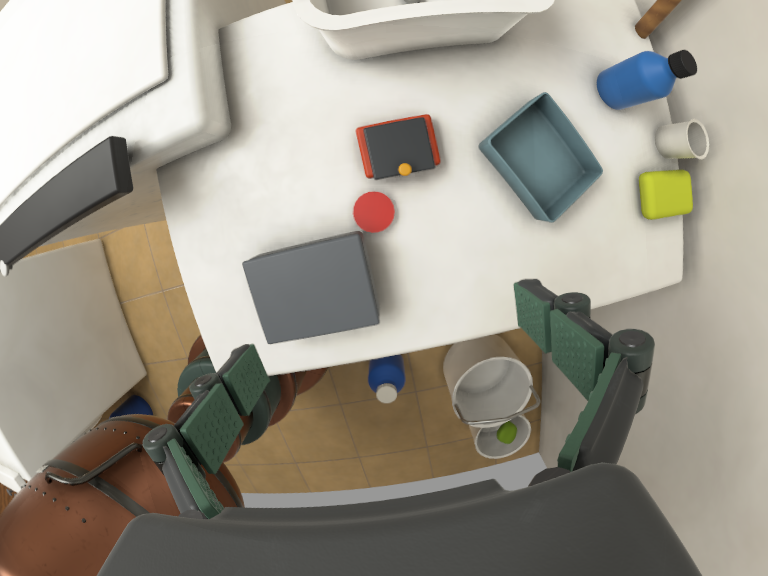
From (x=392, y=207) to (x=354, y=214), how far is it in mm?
52

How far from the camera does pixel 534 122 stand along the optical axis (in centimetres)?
40.8

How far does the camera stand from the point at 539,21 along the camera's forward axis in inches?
14.29

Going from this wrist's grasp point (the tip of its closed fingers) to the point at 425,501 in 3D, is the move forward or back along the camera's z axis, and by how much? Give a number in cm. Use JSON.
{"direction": "back", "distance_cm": 12.2}

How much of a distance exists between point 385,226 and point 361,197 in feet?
0.166

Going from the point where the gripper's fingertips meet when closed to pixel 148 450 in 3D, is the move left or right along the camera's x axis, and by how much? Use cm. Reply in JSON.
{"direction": "left", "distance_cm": 8.5}

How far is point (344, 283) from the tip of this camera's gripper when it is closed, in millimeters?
253

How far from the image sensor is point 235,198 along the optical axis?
0.442 meters

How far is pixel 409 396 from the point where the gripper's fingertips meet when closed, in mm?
1416

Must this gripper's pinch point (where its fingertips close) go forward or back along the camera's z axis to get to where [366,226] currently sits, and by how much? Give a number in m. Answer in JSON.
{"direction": "forward", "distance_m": 0.278}

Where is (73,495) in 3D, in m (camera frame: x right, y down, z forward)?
(-0.425, 0.284, 0.252)

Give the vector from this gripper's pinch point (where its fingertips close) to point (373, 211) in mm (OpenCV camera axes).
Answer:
(-14, -127, 272)

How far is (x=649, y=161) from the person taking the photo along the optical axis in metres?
0.416

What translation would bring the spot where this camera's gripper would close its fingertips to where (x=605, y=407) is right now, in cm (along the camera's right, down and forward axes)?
(5.4, 0.5, -10.3)

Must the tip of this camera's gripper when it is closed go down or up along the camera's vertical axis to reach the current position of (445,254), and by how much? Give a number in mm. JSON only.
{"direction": "up", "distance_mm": 72}

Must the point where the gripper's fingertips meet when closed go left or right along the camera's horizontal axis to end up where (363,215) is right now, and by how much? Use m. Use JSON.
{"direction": "left", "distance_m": 0.028}

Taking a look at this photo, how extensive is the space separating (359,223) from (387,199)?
0.050 m

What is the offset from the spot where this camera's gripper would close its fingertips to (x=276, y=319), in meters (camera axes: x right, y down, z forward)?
(-0.143, 0.017, 0.260)

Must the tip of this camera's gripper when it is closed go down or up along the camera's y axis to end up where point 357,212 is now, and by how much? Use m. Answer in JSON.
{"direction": "up", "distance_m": 0.126}

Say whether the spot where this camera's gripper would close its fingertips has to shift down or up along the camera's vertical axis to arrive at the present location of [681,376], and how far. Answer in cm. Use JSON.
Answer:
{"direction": "down", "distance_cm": 17.3}
